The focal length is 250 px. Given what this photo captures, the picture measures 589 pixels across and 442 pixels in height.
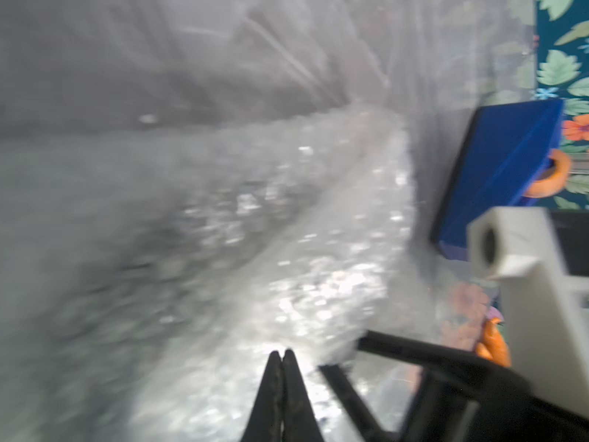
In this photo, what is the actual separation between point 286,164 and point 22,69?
0.279 ft

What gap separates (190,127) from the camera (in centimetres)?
8.9

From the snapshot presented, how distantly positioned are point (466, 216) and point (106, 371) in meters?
0.282

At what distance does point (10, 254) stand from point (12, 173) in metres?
0.020

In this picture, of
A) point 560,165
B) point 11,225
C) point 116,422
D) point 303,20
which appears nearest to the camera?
point 11,225

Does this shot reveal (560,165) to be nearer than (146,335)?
No

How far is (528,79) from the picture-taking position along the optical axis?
41.8cm

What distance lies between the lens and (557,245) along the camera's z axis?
104 mm

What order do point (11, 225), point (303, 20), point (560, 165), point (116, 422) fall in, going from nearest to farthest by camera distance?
point (11, 225)
point (116, 422)
point (303, 20)
point (560, 165)

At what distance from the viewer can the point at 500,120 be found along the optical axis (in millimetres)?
250

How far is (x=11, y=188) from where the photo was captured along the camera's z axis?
2.50 inches

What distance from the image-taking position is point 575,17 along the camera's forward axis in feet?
1.238

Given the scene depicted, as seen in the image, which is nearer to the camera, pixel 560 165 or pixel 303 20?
pixel 303 20

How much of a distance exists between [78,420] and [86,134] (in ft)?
0.288

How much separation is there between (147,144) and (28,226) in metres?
0.038

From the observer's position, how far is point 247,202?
0.103 meters

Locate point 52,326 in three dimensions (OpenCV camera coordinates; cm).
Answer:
(-7.3, 3.0, 7.3)

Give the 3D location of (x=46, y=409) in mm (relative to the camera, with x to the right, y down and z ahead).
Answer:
(-77, 55, 75)

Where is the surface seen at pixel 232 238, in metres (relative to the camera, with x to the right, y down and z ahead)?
(-0.026, 0.007, 0.101)

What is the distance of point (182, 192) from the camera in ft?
0.291

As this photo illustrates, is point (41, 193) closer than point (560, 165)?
Yes

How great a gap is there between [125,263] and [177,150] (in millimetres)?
40

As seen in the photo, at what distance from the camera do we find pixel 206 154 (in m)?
0.092
